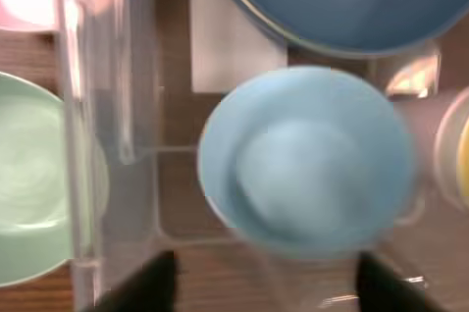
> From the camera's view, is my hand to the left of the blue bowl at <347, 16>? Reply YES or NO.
YES.
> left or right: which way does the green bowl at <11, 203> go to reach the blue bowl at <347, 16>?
right
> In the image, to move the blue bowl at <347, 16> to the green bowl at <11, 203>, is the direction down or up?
down
